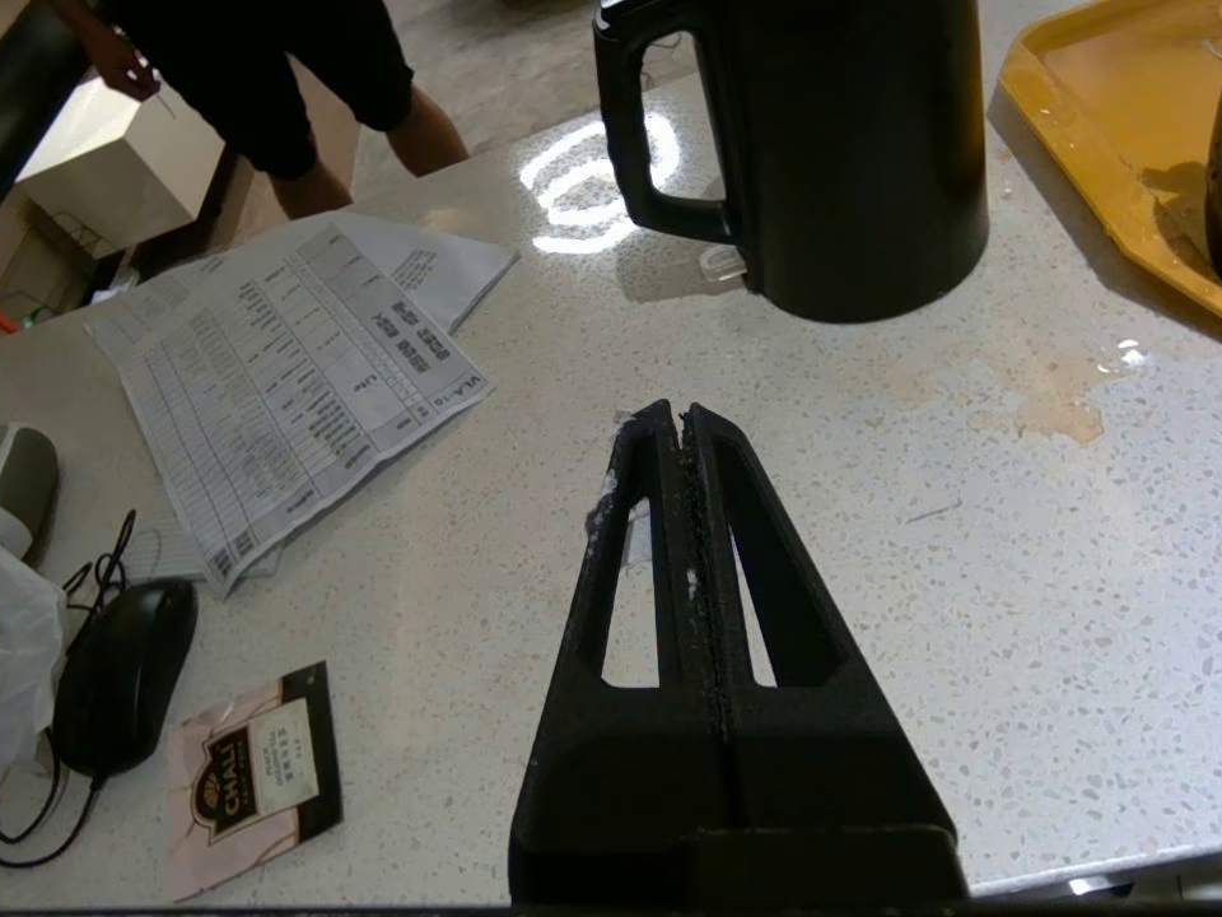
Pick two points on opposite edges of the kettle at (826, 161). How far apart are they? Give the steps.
Real size ≈ 18.7 cm
Opposite edges: (611, 161), (984, 161)
Apparent size = 984 − 611 = 373 px
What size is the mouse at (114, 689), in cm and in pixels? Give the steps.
Real size ≈ 11.0 cm
Opposite edges: (86, 775), (151, 581)
Apparent size = √((151 − 86)² + (775 − 581)²) = 205 px
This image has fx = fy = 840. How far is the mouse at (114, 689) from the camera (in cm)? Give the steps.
Depth = focal length × real size ÷ apparent size = 840 × 11.0 ÷ 205 = 45.1 cm
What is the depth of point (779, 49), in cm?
35.7
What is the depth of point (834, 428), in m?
0.422
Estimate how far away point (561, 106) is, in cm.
226.6
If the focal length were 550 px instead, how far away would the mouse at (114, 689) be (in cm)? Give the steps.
Depth = focal length × real size ÷ apparent size = 550 × 11.0 ÷ 205 = 29.5 cm
